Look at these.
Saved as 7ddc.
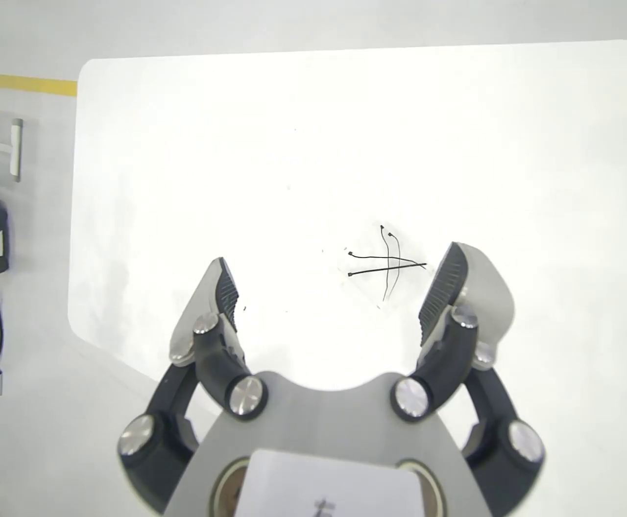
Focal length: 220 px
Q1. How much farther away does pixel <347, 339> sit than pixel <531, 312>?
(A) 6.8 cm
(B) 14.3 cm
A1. (A)

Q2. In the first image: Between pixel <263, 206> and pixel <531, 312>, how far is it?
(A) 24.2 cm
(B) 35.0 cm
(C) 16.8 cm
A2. (B)

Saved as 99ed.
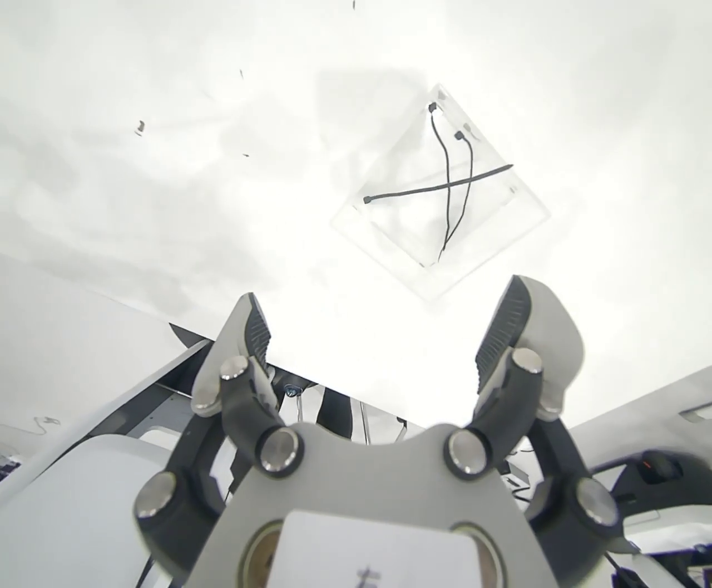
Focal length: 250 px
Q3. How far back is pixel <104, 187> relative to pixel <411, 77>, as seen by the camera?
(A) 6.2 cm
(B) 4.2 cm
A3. (A)

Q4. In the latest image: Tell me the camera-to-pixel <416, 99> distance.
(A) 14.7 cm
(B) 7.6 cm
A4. (A)

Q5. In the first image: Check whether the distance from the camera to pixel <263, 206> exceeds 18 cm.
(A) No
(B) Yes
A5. (B)

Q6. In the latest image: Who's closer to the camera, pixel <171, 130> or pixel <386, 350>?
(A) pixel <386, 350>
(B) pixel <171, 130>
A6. (B)

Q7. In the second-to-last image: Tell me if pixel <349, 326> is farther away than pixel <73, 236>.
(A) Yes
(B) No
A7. (B)

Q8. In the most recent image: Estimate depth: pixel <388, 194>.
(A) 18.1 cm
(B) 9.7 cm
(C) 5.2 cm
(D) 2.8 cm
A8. (A)

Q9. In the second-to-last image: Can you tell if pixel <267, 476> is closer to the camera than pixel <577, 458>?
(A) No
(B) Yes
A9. (B)

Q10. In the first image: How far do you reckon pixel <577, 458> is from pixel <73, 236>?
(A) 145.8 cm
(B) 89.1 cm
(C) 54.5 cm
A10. (B)

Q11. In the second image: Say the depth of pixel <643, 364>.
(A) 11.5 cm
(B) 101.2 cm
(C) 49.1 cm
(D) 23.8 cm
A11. (D)

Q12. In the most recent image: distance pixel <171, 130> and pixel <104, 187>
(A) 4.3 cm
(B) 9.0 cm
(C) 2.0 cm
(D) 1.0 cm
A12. (B)

